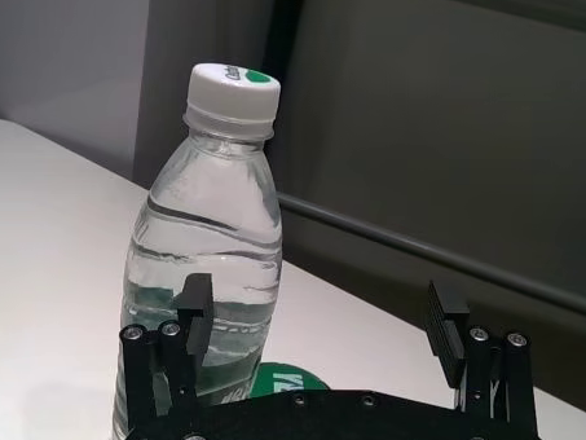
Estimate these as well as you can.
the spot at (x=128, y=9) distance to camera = 58.9 centimetres
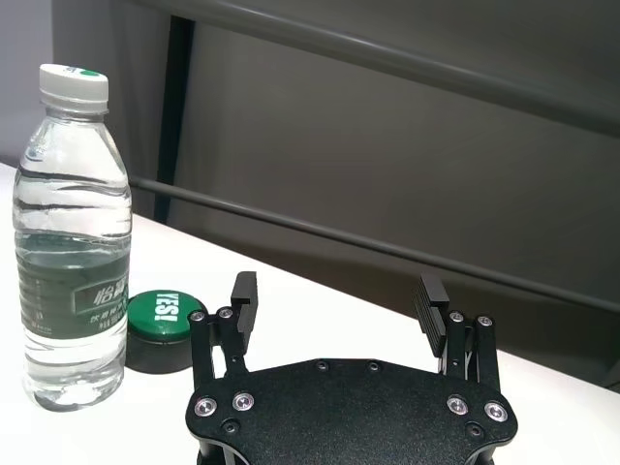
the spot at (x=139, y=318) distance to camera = 31.9 centimetres
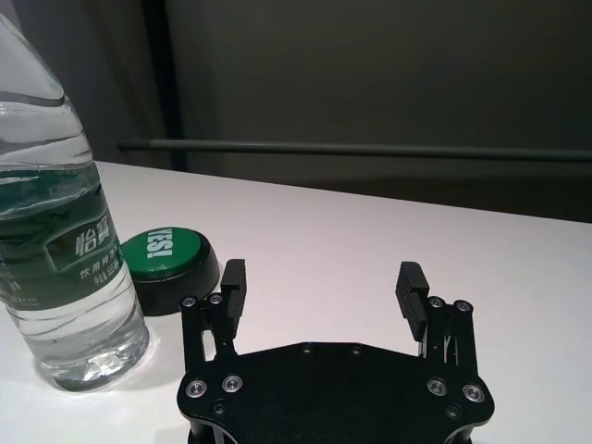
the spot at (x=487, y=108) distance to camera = 77.6 centimetres
